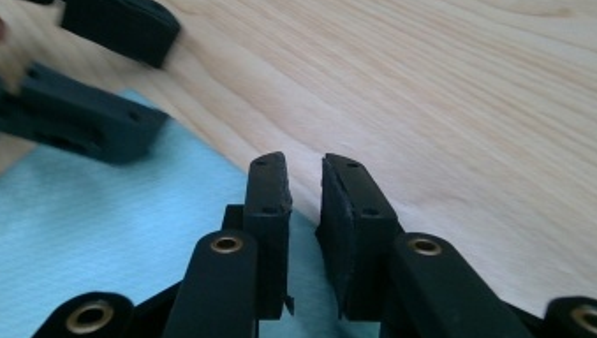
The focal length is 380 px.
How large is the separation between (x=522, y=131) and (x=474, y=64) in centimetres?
3.2

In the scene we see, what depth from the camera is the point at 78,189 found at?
12.2 cm

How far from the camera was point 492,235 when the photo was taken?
0.359 ft

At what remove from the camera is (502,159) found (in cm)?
12.2

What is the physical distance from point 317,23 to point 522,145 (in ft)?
0.295

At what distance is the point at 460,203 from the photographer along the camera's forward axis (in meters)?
0.115

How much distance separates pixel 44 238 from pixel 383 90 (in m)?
0.124

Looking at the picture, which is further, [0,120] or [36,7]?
[36,7]

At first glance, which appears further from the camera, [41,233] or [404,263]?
[41,233]

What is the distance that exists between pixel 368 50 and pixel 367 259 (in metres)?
0.101

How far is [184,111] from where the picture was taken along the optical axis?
141 millimetres

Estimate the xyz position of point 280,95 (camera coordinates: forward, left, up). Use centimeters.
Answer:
(14.2, 0.7, 2.7)

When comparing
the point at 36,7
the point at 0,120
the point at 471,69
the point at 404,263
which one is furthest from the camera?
the point at 36,7

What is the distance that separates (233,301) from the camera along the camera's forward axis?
0.176ft

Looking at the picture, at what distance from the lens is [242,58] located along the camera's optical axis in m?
0.153

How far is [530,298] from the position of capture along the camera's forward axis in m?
0.100

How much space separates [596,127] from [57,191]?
17.5 cm

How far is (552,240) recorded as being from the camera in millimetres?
108

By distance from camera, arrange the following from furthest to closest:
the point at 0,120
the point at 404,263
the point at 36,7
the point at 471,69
1. the point at 36,7
2. the point at 471,69
3. the point at 0,120
4. the point at 404,263

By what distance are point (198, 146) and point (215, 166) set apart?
0.42 inches

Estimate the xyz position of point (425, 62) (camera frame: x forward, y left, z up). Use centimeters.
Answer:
(14.6, -4.7, 4.0)

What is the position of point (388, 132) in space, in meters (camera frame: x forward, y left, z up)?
(0.130, -0.030, 0.012)
